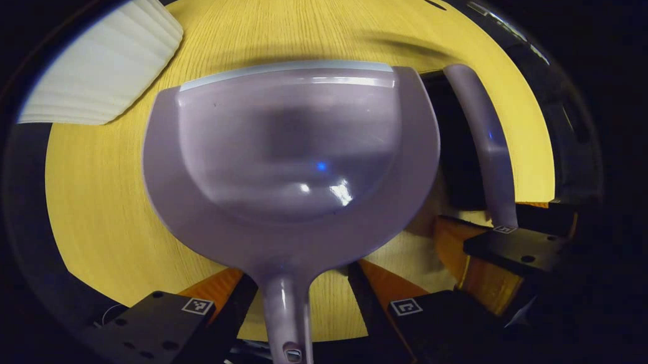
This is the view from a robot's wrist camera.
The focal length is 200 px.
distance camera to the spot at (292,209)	13 centimetres
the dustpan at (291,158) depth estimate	14 centimetres
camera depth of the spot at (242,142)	13 centimetres
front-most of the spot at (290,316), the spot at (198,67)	the spot at (290,316)
